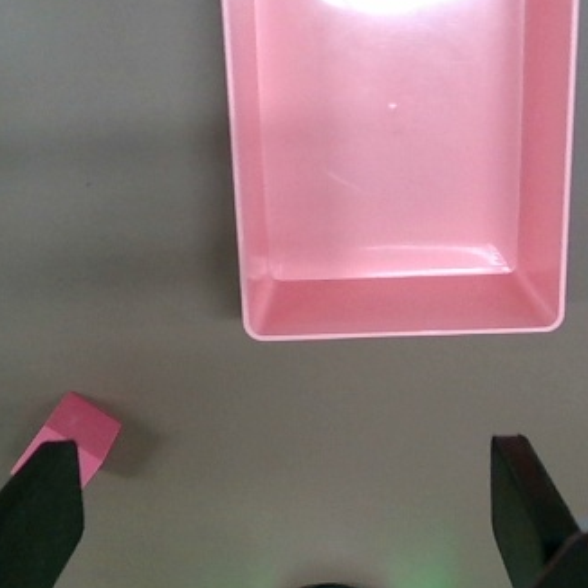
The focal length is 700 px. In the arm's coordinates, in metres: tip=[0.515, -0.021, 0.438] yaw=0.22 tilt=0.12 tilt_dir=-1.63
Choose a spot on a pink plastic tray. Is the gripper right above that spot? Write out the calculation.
Pink plastic tray: at (554, 118)
Where the gripper would land: (331, 145)
Offset right in the image: about 0.167 m
Offset up in the image: about 0.031 m
Image right, in the arm's axes = (cos(yaw), sin(yaw)) = (cos(0.22), sin(0.22)) = (0.976, 0.218)
Image up, in the arm's axes = (-sin(yaw), cos(yaw)) = (-0.218, 0.976)
Move = offset right * image right + offset up * image up = 0.167 * (0.976, 0.218) + 0.031 * (-0.218, 0.976) = (0.156, 0.067) m
New position = tip + move = (0.515, -0.021) + (0.156, 0.067) = (0.671, 0.046) m
Length of the move = sqrt(0.156^2 + 0.067^2) = 0.170 m
Lined up (within 0.02 m)? 0.170 >= 0.02, so no
